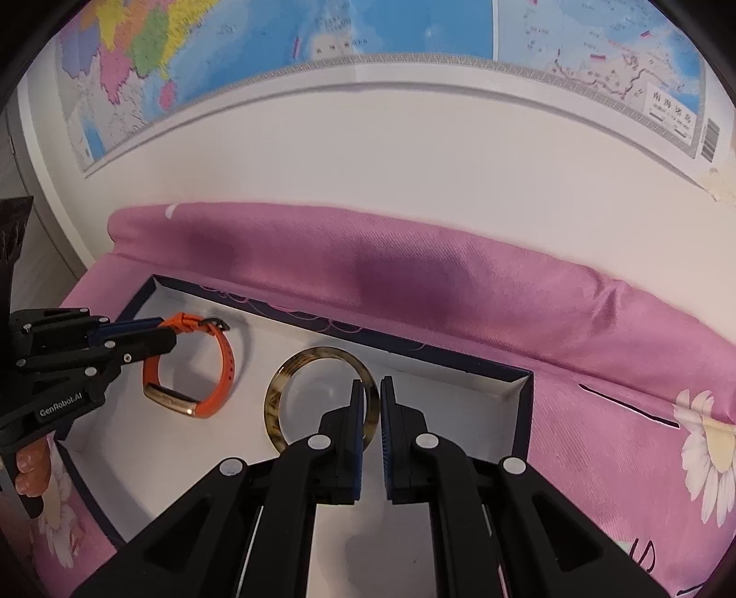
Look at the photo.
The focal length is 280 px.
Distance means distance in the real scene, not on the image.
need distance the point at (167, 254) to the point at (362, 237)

Roughly 27.6 centimetres.

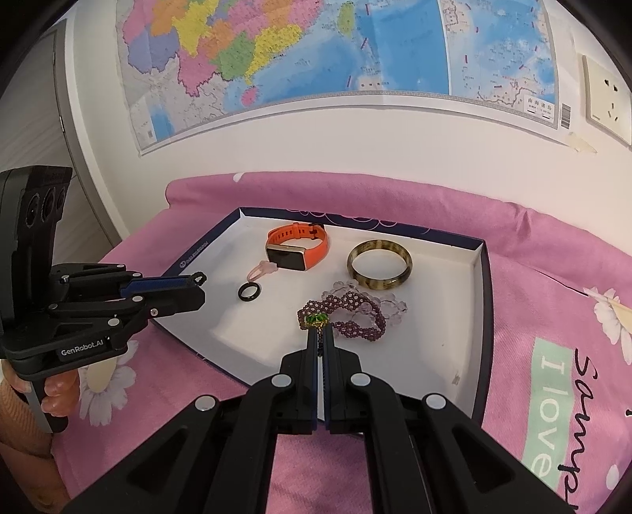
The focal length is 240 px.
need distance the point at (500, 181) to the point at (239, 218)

Roughly 33.9 centimetres.

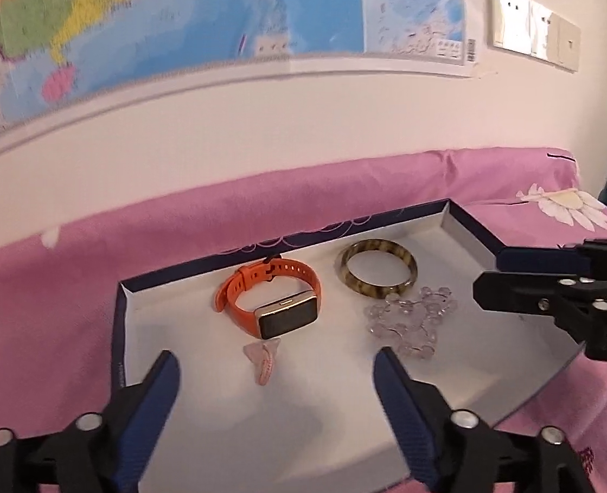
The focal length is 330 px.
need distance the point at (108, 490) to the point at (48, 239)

Roughly 29.8 centimetres.

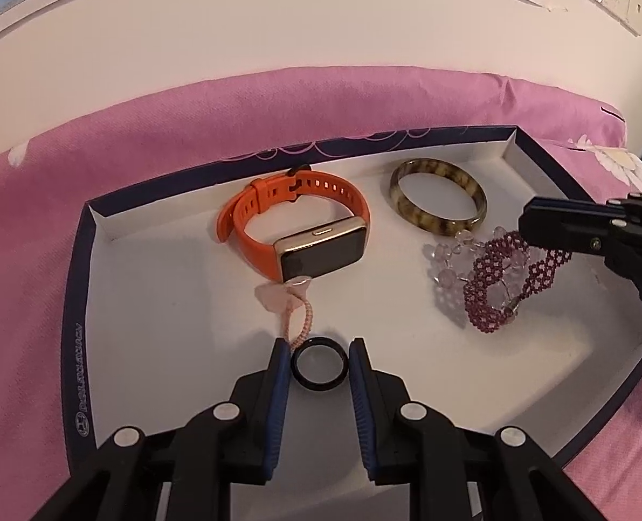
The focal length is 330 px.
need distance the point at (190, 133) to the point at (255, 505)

Roughly 22.2 centimetres.

